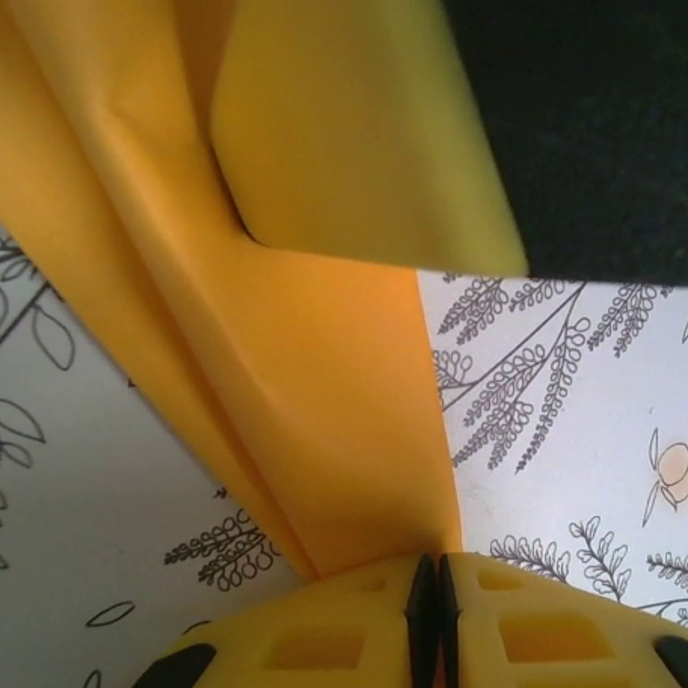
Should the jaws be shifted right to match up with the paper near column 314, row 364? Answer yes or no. no
